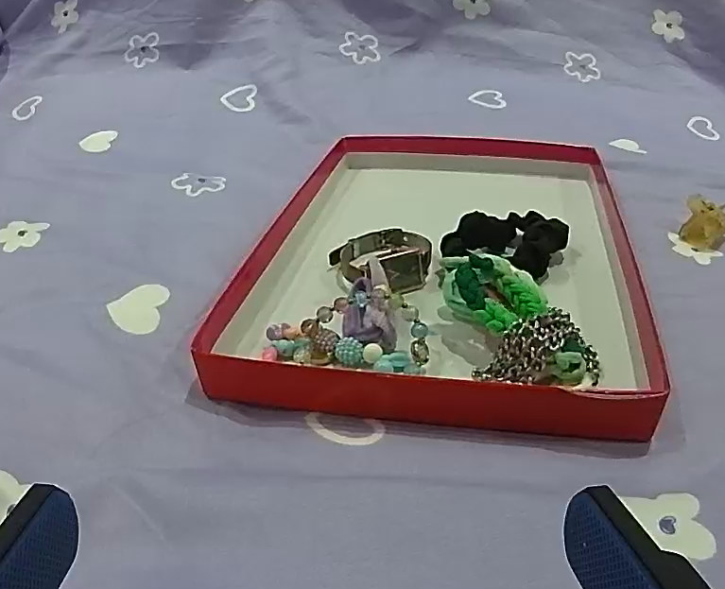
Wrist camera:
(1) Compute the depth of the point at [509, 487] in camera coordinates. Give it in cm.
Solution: 20.3
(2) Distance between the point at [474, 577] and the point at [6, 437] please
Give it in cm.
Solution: 20.7
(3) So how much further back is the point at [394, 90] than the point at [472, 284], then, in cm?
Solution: 27.0
